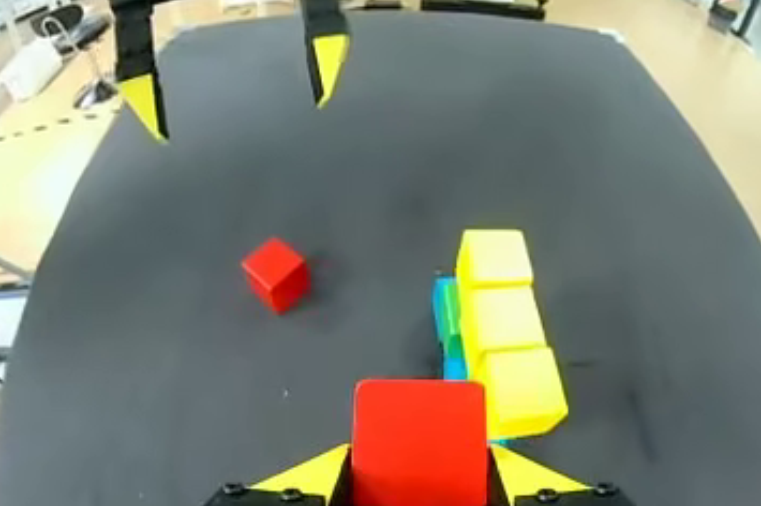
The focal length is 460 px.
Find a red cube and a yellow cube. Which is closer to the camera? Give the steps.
Red cube: at (277, 271), depth ≈ 26.9 cm
Yellow cube: at (524, 397), depth ≈ 17.4 cm
Comparison: 17.4 < 26.9
Closer to the camera: yellow cube
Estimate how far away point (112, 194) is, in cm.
32.9
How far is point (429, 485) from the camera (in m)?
0.09
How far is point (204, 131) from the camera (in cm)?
38.1
